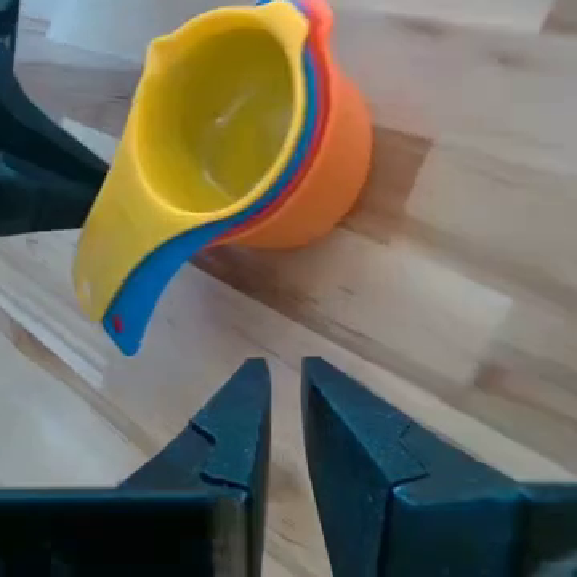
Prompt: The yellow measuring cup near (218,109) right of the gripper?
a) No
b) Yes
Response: a

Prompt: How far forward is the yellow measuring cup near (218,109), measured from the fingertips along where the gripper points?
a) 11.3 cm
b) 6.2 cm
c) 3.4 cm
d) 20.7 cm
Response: a

